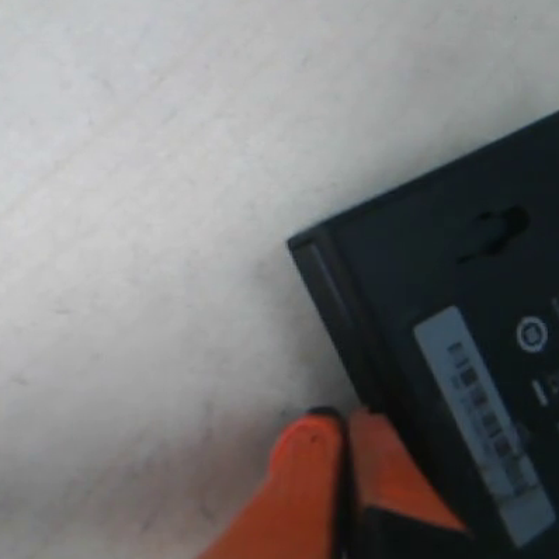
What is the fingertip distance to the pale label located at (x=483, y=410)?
It's 26 mm.
